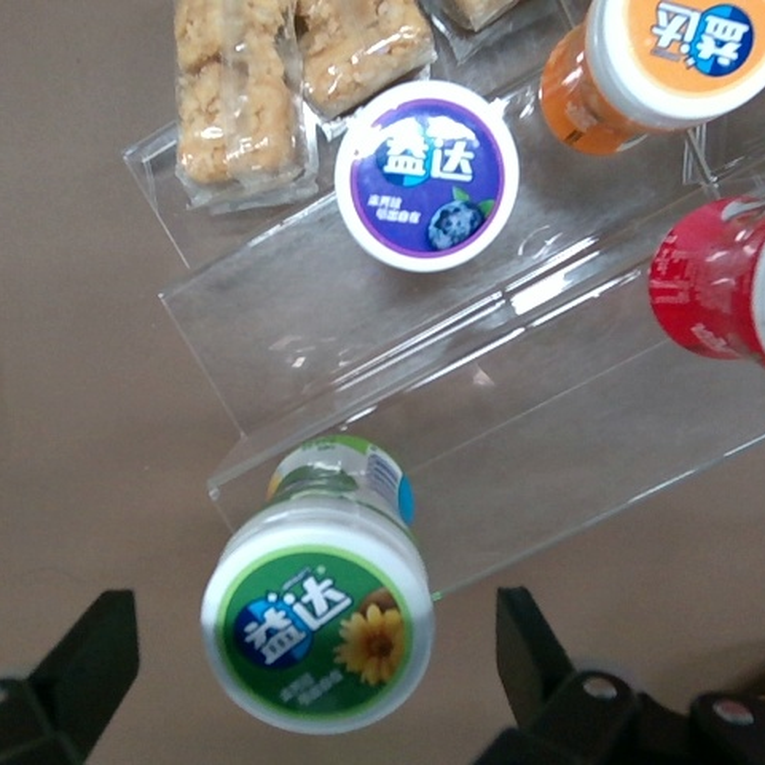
If the image is revealed gradually from the bottom up, which of the green gum near (317, 614) or the blue-lidded gum near (427, 172) appears last? the blue-lidded gum
If you pan a magnifier upward starting at the photo's bottom edge, which of the blue-lidded gum near (427, 172) or the green gum near (317, 614) does it pass over first? the green gum
